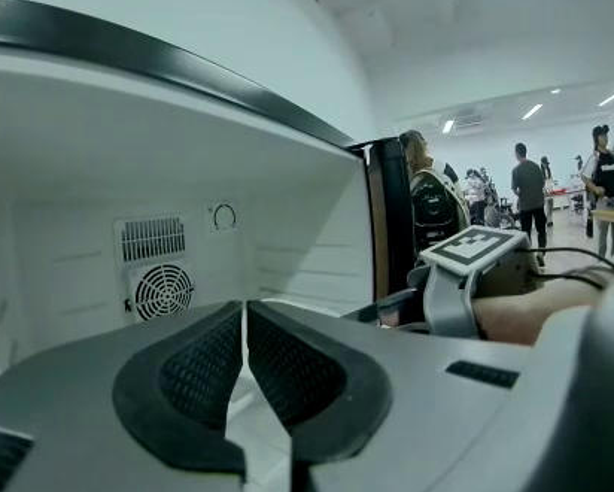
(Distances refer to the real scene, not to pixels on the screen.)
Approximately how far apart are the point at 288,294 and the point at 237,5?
2.793 feet

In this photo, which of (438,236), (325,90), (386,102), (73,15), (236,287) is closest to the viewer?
(73,15)

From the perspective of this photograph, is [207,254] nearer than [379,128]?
Yes

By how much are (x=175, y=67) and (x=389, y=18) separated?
3379 mm

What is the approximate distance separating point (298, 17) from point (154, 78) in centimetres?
138.1

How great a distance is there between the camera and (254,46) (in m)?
0.524

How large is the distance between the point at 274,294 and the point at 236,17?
30.69 inches

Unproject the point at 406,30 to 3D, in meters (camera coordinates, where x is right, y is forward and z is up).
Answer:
(1.532, 2.156, 2.663)

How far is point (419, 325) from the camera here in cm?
16.0

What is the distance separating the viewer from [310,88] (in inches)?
35.20

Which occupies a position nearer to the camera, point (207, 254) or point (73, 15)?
point (73, 15)

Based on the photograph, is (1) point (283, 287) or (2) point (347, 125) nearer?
(1) point (283, 287)

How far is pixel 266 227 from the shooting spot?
14.35 inches

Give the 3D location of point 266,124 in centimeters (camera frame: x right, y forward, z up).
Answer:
(-2.0, 11.0, 6.6)

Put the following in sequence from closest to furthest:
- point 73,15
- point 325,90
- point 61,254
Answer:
point 73,15
point 61,254
point 325,90

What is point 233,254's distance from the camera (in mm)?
359

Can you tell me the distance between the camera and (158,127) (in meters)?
0.075

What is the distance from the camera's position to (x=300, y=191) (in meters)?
0.321

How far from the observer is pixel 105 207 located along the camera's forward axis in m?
0.181

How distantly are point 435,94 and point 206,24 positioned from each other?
10.022 feet

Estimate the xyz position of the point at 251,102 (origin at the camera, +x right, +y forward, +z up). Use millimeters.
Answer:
(-25, 96, 72)

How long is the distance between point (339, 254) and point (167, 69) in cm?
29.2

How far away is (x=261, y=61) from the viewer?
56.0 cm
